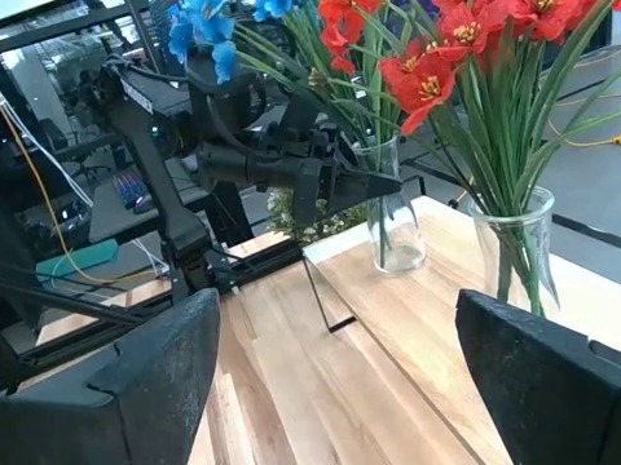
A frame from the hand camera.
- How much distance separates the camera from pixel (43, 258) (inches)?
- 129.6 in
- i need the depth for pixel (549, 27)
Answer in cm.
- 16.5 cm
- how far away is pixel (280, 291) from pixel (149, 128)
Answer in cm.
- 35.1 cm
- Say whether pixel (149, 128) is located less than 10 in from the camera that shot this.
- No
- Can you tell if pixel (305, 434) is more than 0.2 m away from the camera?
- Yes
